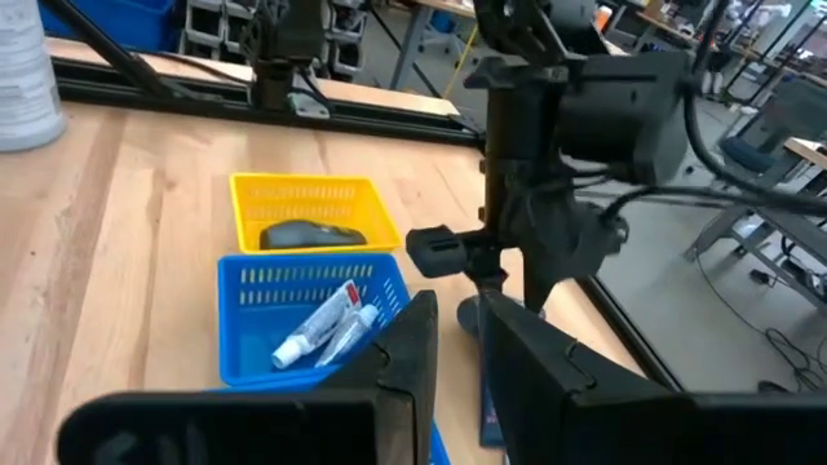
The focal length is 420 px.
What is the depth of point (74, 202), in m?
0.395
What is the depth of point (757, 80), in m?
5.103
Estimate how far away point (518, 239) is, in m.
0.308
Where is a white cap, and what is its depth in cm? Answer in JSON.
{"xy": [288, 353], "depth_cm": 32.8}
